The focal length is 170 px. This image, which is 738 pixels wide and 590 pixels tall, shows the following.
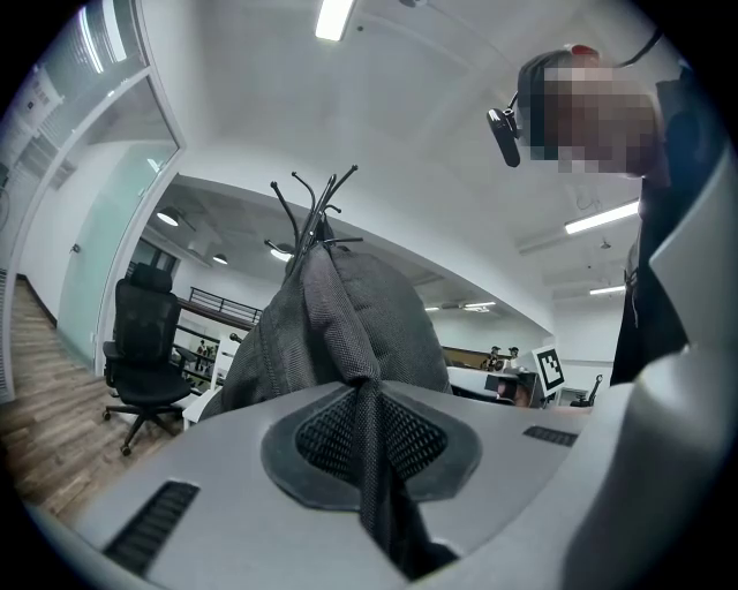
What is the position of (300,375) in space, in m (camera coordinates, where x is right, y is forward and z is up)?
(-0.047, 0.114, -0.058)

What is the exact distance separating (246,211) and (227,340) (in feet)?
11.483

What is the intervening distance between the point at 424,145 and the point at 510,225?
206.1cm

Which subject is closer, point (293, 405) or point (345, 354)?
point (293, 405)

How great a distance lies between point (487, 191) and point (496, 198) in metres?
0.206

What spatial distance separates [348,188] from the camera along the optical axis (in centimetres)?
166.0

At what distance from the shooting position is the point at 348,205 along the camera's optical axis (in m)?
1.627

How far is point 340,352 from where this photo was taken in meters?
0.108

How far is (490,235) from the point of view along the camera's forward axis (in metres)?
2.396

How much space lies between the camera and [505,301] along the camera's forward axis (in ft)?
7.875

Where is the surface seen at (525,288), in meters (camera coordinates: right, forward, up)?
(3.143, 2.716, 0.114)

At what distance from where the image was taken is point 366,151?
1.772m

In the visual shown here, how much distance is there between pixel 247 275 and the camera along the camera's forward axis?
209.11 inches

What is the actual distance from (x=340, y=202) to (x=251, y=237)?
12.257ft

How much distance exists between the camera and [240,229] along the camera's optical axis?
3734 mm

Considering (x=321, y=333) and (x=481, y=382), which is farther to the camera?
(x=481, y=382)

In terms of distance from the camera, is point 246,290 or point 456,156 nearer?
point 456,156

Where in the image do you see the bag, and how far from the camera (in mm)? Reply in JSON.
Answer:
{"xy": [347, 328], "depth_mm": 114}
